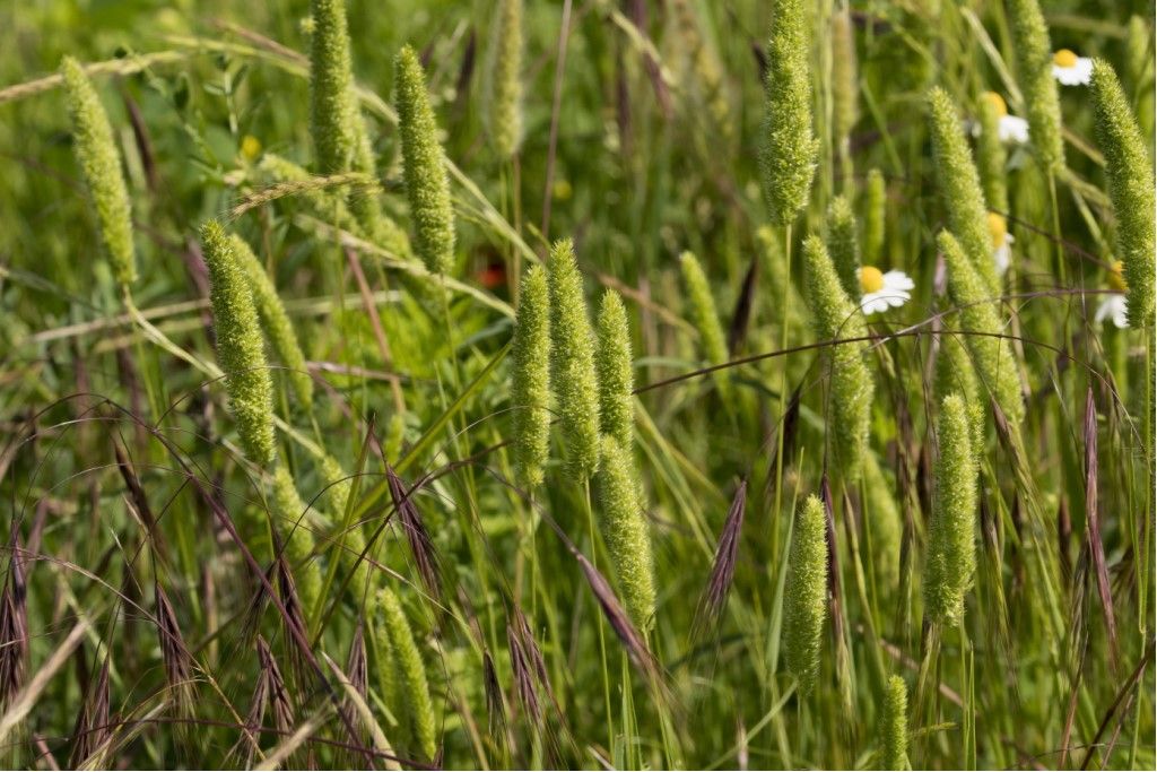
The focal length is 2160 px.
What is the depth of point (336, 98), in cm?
66.8
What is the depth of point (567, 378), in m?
0.572
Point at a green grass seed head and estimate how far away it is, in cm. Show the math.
Position in the image: (840, 360)
Endpoints: (817, 237), (859, 478)
Span in the image = sqrt((859 - 817)^2 + (478 - 237)^2) = 245 px
Actual span ≈ 7.3 cm
Depth = focal length * actual span / span in the image = 2160 * 7.3 / 245 = 64.4 cm
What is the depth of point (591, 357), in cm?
57.5
